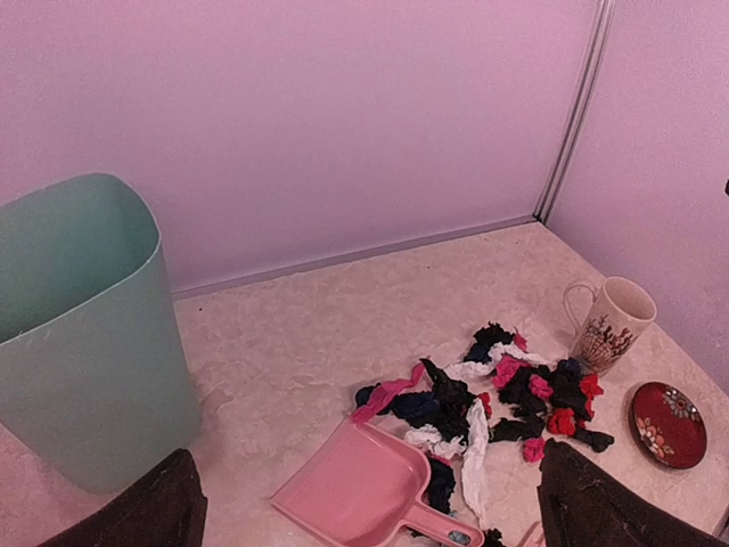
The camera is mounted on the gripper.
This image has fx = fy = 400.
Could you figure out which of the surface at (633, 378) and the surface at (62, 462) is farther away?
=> The surface at (633, 378).
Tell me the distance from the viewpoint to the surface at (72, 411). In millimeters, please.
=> ~236 mm.
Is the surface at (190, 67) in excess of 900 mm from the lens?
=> Nope.
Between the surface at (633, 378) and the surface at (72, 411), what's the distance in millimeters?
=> ~729 mm.
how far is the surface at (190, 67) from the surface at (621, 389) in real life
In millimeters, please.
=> ~753 mm.
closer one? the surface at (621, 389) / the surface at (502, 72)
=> The surface at (621, 389).
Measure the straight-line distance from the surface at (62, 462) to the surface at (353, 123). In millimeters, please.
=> ~561 mm.
